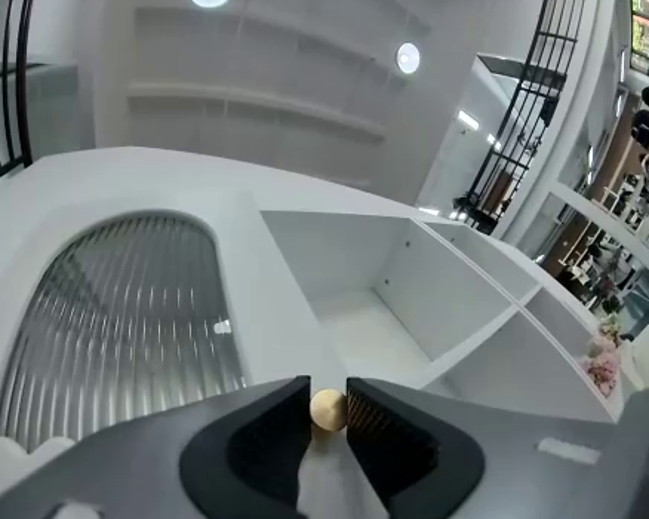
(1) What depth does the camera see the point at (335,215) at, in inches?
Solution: I'd say 16.4 in.
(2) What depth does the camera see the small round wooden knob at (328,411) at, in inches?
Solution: I'd say 4.2 in.
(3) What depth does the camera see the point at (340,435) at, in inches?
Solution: I'd say 4.3 in.
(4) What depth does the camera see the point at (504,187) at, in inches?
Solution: I'd say 128.4 in.
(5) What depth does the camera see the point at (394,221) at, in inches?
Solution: I'd say 19.8 in.
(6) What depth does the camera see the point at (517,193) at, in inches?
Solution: I'd say 111.8 in.
